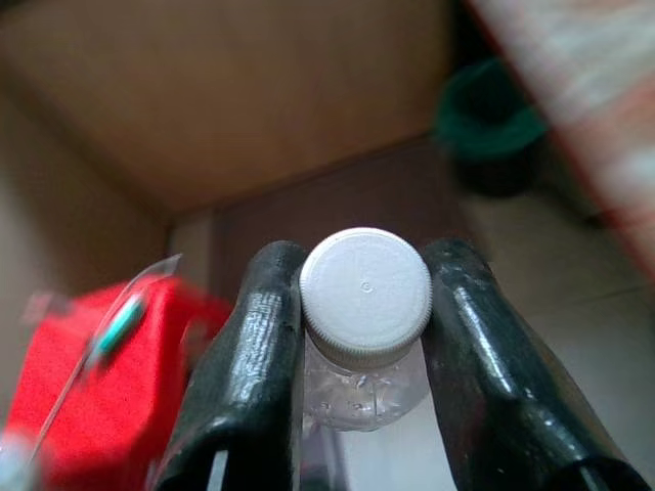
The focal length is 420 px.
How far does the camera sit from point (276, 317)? 69 mm
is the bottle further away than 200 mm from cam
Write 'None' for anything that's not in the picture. no
